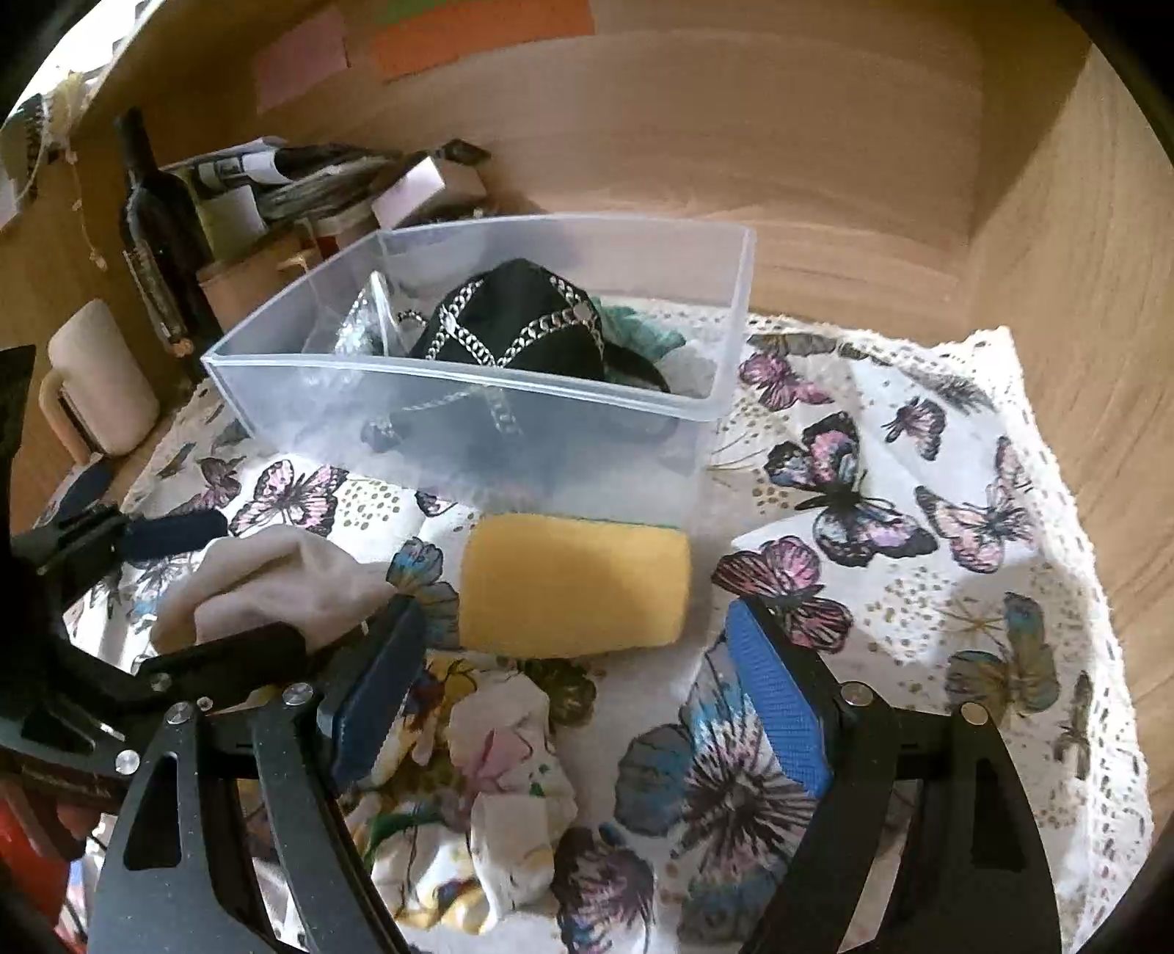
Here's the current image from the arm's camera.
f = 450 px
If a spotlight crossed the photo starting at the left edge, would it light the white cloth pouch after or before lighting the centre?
before
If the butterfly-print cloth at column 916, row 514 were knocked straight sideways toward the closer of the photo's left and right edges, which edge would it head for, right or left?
right
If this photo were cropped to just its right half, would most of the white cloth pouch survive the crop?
no
